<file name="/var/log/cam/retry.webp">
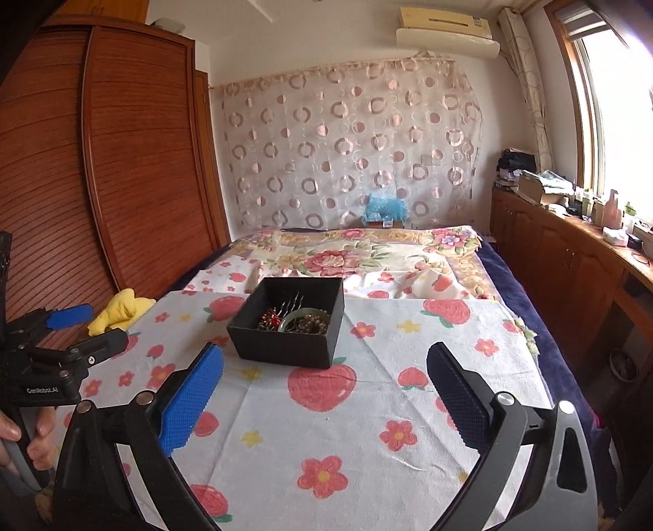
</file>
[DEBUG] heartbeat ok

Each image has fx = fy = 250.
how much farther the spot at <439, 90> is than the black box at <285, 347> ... 46.6 inches
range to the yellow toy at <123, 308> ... 21.4 inches
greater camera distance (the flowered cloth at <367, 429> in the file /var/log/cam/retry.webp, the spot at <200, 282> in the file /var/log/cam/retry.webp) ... the spot at <200, 282> in the file /var/log/cam/retry.webp
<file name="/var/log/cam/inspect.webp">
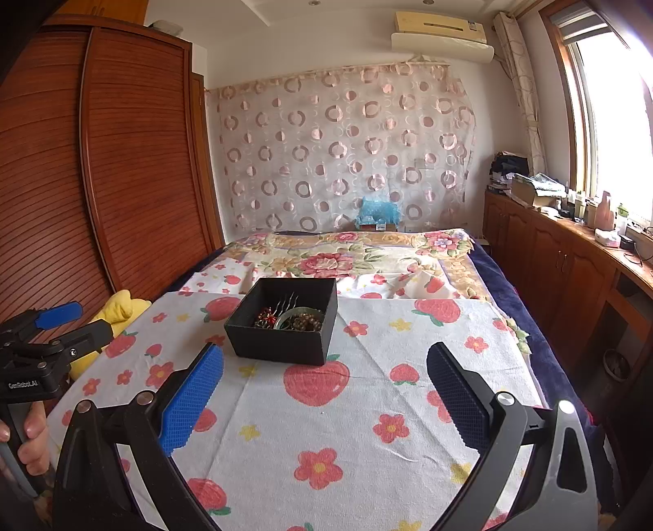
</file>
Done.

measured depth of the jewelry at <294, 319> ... 13.5 inches
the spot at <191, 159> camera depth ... 45.8 inches
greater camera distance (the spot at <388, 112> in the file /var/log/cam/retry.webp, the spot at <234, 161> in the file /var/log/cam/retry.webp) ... the spot at <234, 161> in the file /var/log/cam/retry.webp
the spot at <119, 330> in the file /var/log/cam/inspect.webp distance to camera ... 21.0 inches
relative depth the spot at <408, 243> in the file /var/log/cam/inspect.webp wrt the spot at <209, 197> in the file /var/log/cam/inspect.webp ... -32.2 inches
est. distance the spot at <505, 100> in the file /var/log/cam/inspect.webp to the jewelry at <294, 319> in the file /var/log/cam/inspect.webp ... 98.0 inches
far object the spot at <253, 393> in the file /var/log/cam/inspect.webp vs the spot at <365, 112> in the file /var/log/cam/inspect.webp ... the spot at <365, 112> in the file /var/log/cam/inspect.webp
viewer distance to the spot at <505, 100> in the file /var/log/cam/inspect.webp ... 53.6 inches
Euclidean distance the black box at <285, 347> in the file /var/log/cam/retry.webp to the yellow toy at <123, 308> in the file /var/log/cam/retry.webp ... 23.5 inches
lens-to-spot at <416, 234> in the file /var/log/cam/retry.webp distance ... 53.4 inches
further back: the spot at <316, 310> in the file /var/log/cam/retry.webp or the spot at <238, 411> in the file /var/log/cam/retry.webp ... the spot at <316, 310> in the file /var/log/cam/retry.webp
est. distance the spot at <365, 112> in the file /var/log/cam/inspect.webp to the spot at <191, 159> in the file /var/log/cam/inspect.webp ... 54.8 inches
